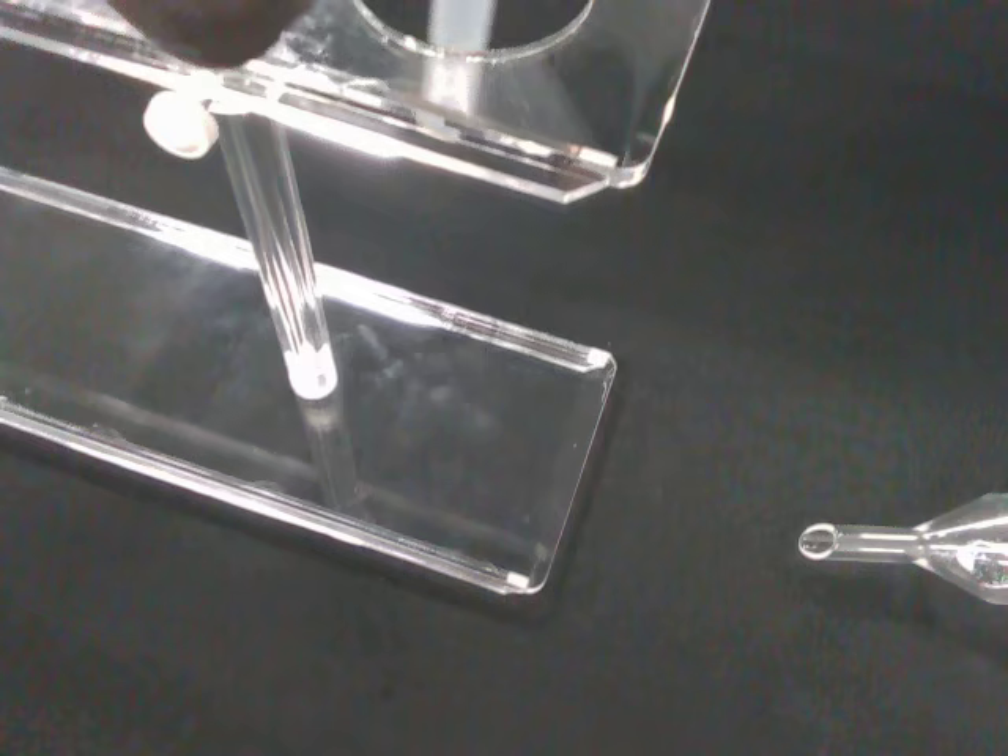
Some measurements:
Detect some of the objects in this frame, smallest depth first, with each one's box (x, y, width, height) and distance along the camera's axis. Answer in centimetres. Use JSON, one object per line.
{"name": "clear glass tube", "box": [220, 115, 119, 285], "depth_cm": 23.4}
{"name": "clear glass tube", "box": [799, 493, 209, 112], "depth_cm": 31.4}
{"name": "clear acrylic rack", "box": [0, 0, 707, 594], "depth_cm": 34.6}

